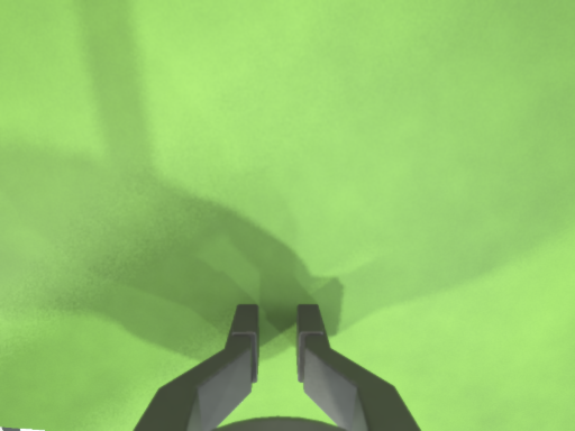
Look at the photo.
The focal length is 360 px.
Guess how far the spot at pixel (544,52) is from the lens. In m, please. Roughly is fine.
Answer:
Depth: 0.11 m.
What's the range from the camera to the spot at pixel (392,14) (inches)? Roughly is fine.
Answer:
The spot at pixel (392,14) sits about 4 in away.
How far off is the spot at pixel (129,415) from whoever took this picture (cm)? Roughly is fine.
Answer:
About 18 cm.
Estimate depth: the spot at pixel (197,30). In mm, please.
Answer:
110 mm from the camera.
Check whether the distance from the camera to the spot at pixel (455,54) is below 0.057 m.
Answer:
no
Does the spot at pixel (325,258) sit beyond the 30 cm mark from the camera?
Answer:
no
